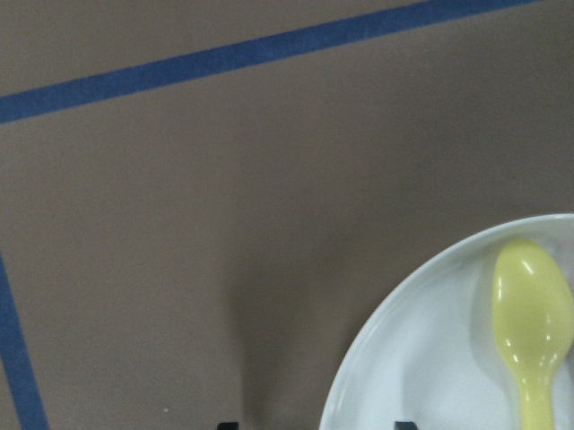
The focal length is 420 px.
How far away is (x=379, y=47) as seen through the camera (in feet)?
0.55

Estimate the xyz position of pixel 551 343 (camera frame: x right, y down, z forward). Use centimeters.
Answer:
(10.3, 5.0, 16.2)

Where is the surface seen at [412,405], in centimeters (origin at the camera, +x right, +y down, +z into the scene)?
(5.0, 7.6, 16.6)

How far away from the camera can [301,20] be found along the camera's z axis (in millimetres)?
165

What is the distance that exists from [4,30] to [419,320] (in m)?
0.20

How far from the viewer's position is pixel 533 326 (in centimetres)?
16.2

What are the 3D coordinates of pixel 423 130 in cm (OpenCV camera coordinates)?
(5.6, -3.5, 17.0)

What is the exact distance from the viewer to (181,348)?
16.5 centimetres

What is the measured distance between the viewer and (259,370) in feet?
0.55

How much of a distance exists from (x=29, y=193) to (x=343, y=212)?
0.12 metres

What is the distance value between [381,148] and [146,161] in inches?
3.68

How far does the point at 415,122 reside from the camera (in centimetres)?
17.0

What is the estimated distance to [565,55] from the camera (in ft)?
0.57

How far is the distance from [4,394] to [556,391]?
22.0 cm

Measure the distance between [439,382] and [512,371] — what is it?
0.03 m

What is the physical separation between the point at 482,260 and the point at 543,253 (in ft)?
0.07

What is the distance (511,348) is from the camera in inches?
6.46

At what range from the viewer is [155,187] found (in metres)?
0.16
